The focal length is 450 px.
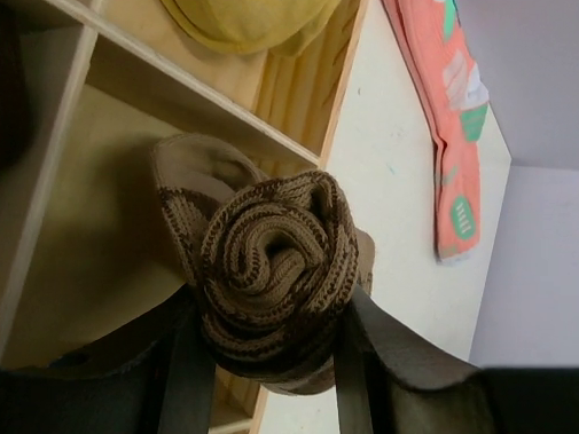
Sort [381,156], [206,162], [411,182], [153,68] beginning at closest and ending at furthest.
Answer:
[153,68]
[206,162]
[381,156]
[411,182]

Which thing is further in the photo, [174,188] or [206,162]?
[206,162]

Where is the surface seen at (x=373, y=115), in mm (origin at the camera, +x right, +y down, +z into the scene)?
(62, -75, 330)

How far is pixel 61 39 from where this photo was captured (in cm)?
10.4

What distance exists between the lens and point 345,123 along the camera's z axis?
29.9 cm

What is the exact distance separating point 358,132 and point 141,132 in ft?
0.596

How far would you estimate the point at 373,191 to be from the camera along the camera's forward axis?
13.83 inches

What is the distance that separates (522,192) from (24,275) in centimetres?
88.8

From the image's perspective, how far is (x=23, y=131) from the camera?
100 millimetres

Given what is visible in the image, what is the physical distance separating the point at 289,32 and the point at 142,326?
0.404ft

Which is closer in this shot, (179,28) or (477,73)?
(179,28)

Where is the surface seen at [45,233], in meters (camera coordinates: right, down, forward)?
(-0.080, 0.005, 0.147)

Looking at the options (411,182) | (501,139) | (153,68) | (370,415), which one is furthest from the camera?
(501,139)

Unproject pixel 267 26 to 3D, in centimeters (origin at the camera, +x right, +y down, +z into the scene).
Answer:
(-0.8, -6.9, 16.4)

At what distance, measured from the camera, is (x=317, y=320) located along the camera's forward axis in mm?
109

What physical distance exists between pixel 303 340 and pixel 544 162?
82.9 centimetres

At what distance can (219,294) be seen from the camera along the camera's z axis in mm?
111

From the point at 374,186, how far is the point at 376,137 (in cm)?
3.7

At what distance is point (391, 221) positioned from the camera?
0.392 metres

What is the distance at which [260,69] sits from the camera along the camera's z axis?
21.7cm

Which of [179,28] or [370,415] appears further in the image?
[179,28]

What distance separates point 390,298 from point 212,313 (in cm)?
33.6

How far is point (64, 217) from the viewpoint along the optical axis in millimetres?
152
